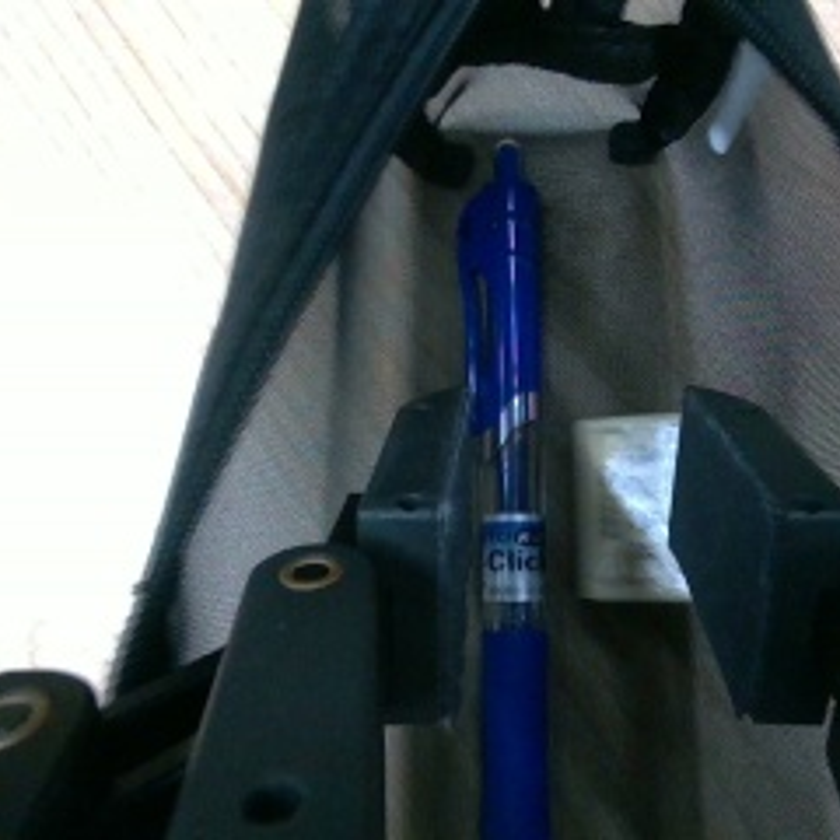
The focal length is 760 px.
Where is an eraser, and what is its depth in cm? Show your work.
Location: (621, 446)
Opposite edges: (624, 416), (634, 601)
Size in the image = √((634 - 624)² + (601 - 416)²) = 185 px
True size ≈ 3.3 cm
Distance = focal length × true size / size in the image = 760 × 3.3 / 185 = 13.6 cm
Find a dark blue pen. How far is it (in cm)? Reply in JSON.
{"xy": [502, 211], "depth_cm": 14.7}
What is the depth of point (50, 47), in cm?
16.9
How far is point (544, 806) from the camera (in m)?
0.125
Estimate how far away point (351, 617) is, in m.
0.065
